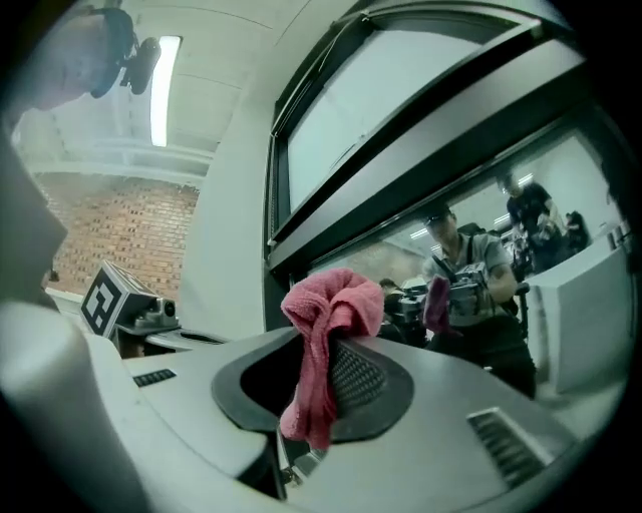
### Give me the range from the camera to the cloth located at (326, 321). Measure in centimetres.
8.7 cm

### how far away is the point at (366, 153) from the camera in this shot
Measure in centimetres.
21.9 cm

### From this vantage point, how far off is the point at (411, 150)? Measure in centimetres.
15.4 cm

### Between the cloth located at (326, 321) and the point at (378, 127), how far is it? Measure in centimetres.
26.9 cm

### Work out which of the point at (329, 181) and the point at (362, 387) is closer to the camera.
The point at (362, 387)

